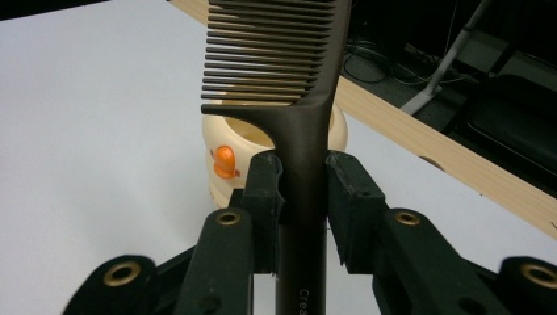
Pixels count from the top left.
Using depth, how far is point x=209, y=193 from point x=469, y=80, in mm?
1814 millimeters
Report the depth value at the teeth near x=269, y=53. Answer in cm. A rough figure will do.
9 centimeters
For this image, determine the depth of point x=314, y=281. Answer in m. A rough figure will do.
0.08 meters
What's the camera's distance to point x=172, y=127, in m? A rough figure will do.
0.31 meters
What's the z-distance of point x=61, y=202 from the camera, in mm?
235 millimeters
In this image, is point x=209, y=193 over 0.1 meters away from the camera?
Yes
